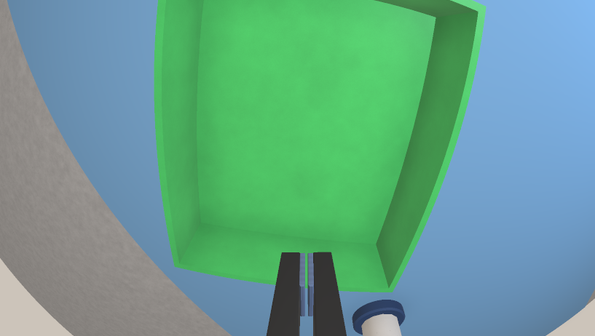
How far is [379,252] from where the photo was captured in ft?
1.03

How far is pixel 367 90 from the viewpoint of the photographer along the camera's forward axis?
25.3cm

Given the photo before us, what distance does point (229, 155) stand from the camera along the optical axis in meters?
0.29

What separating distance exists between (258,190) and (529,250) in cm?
47.9

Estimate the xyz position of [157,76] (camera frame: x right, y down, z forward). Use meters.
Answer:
(-0.104, -0.069, 0.177)

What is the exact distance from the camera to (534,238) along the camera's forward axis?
33.8cm

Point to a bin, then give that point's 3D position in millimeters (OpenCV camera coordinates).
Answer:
(308, 126), at (11, -42, 270)

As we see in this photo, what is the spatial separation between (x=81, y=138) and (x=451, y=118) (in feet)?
1.39

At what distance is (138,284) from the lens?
168.8 centimetres

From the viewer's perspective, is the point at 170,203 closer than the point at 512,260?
Yes

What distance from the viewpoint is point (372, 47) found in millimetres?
234

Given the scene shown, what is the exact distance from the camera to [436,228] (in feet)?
1.07

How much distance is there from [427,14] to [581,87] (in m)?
0.28

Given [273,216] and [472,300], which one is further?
[472,300]

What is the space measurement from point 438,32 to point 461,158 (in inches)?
5.88

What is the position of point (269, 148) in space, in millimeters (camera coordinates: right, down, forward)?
(-29, -21, 282)

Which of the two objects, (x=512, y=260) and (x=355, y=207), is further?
(x=512, y=260)

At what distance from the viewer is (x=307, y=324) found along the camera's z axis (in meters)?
0.42
